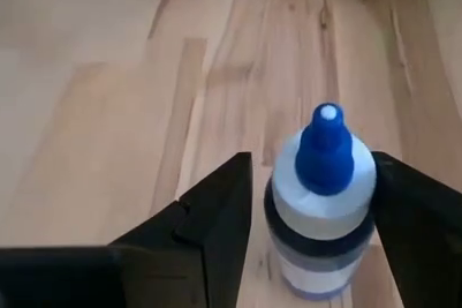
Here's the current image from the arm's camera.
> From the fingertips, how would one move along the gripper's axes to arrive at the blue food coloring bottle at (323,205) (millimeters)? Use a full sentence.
The fingertips will meet the blue food coloring bottle at (323,205) after a gripper-frame move of 1 mm to the right, 3 mm down and 16 mm back.
